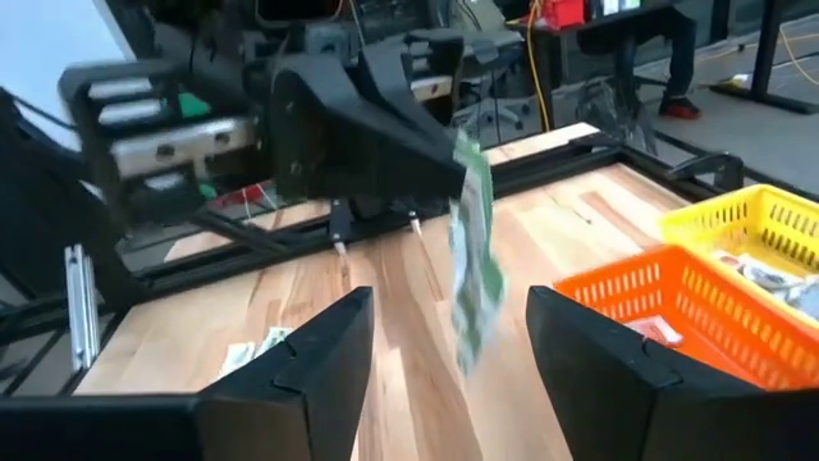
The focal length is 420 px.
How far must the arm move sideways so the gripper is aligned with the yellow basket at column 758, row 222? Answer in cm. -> 31.1 cm to the right
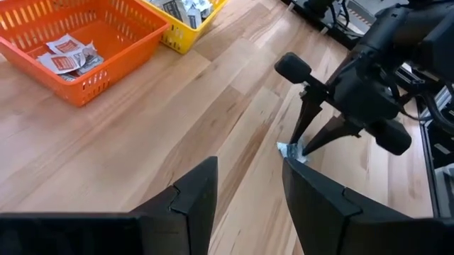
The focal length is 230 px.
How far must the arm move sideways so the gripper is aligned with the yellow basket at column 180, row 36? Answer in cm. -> 7.7 cm to the left
